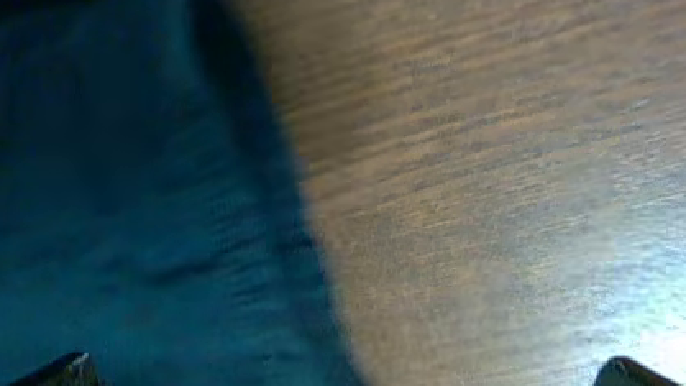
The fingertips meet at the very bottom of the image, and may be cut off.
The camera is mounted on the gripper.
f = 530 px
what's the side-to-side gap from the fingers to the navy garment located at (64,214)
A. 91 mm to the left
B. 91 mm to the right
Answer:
A.
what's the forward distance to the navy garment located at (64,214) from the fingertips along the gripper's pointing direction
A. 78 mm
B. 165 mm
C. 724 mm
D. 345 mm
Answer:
A.
